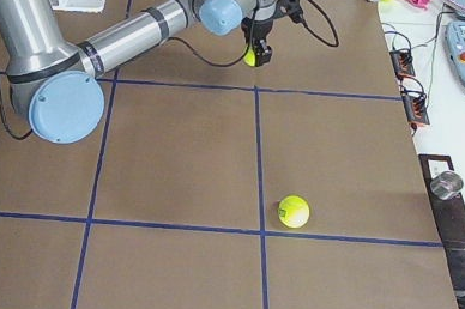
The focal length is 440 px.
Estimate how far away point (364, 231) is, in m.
1.009
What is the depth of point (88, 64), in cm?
83.9
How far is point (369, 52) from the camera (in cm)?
131.7
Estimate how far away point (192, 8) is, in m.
0.938
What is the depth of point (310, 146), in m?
1.137
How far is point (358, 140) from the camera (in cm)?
114.8
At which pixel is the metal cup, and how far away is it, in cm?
(444, 186), 108.0 cm
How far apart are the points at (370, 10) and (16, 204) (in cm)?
119.3
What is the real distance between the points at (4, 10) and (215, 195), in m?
0.657
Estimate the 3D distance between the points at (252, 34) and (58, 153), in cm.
56.5
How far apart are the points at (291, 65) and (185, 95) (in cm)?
33.2
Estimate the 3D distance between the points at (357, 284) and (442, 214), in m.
0.306
